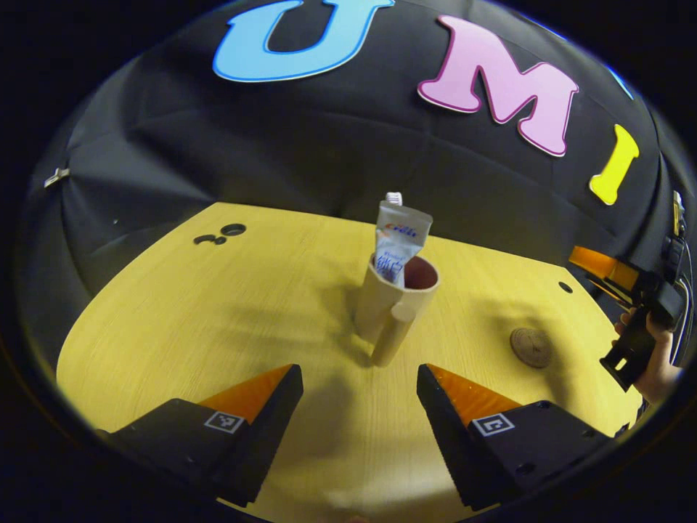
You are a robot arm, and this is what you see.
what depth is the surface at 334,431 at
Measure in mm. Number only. 149
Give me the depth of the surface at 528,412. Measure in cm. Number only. 5.4
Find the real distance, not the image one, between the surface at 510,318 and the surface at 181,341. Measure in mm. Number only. 472
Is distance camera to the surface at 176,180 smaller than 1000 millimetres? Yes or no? Yes
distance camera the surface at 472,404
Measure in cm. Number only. 8.1
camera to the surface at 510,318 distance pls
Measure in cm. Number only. 30.8
